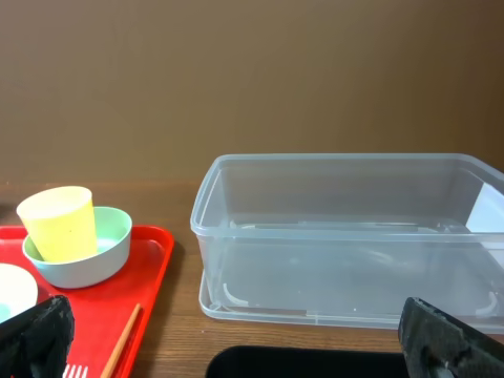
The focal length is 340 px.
Query: Is the bowl located at <84, 272> within 0.1 m of the gripper's fingertips, taking the shortest straight path?
A: Yes B: No
Result: B
Query: Is the gap between the gripper fingertips and the black tray located at <243, 361> at most 0.1 m, measured in a straight line?
A: No B: Yes
Result: A
Query: Compared to the yellow cup, is the black tray located at <243, 361> more to the left or to the right in this photo?
A: right B: left
Result: A
Query: i need to know: does the yellow cup go farther from the camera or closer to the camera when it's moved to the black tray located at <243, 361>?
A: closer B: farther
Result: A
Query: With respect to the picture, does the yellow cup head down or up to reach the black tray located at <243, 361>?
A: up B: down
Result: B
